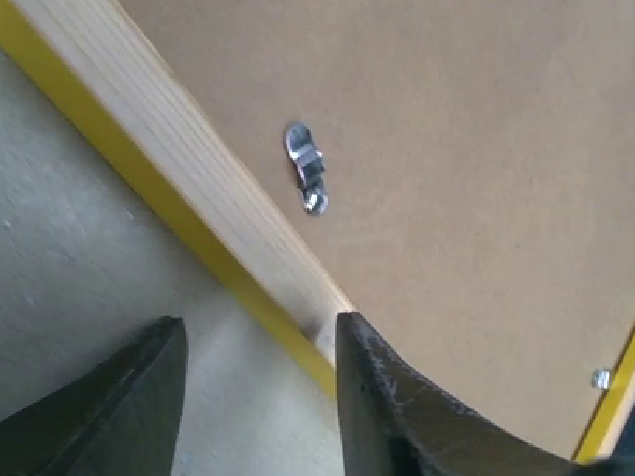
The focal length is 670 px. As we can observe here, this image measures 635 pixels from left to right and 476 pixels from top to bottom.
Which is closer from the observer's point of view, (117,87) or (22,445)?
(22,445)

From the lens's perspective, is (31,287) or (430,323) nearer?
(31,287)

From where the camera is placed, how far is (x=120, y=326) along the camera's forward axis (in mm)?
142

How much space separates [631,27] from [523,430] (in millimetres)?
171

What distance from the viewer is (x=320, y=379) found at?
184 mm

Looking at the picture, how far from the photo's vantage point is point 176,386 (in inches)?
5.05

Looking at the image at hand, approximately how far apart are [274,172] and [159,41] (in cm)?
4.2

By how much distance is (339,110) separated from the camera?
17.2 centimetres

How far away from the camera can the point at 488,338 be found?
0.24m

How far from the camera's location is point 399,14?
0.18m

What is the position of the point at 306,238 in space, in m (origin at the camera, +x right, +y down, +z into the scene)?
(-0.003, 0.000, 0.171)

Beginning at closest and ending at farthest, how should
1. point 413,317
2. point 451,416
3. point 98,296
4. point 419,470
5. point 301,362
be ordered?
point 419,470
point 451,416
point 98,296
point 301,362
point 413,317

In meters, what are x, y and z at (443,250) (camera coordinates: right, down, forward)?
(0.039, 0.004, 0.212)

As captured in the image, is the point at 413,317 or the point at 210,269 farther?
the point at 413,317

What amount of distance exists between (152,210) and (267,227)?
2.5 cm

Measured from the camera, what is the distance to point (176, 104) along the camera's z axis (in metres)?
0.13

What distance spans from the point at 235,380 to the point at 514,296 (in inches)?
4.81

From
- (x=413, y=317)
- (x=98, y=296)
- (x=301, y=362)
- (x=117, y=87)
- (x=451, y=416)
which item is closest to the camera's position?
(x=451, y=416)

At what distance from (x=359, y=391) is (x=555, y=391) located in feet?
0.68

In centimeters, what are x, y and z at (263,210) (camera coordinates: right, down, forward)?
(-1.2, -0.6, 14.7)

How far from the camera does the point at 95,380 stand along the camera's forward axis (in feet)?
0.33

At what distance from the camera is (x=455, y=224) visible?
214 mm

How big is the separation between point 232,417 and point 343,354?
60 millimetres
